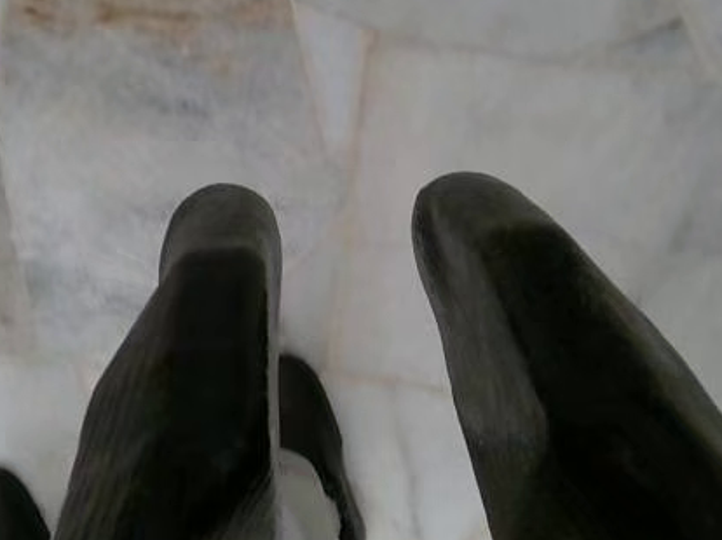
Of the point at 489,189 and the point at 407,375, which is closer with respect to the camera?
the point at 489,189

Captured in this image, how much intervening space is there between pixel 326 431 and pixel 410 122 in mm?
292

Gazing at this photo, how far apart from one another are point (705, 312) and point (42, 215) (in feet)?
2.052

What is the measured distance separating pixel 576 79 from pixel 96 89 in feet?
1.499

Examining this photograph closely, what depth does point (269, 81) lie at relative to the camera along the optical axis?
65.0 centimetres

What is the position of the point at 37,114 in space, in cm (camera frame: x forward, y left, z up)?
(65.1, 31.8, 15.3)

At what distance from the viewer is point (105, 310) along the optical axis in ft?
2.143

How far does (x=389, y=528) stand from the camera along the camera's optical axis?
2.191 ft

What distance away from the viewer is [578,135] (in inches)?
26.12

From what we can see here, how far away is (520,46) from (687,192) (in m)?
0.203

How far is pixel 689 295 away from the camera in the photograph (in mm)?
671

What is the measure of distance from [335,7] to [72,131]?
0.282m

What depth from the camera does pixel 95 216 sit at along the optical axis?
652 millimetres

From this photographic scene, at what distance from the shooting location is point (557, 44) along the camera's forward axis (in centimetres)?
66.3

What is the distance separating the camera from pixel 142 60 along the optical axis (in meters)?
0.650

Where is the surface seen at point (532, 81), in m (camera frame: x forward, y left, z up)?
(0.661, -0.159, 0.177)

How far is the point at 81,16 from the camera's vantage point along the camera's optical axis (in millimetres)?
650

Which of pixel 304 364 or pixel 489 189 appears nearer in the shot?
pixel 489 189

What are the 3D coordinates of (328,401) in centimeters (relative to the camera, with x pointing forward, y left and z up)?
(65.9, 3.1, -12.1)

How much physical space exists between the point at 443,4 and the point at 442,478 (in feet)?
1.447
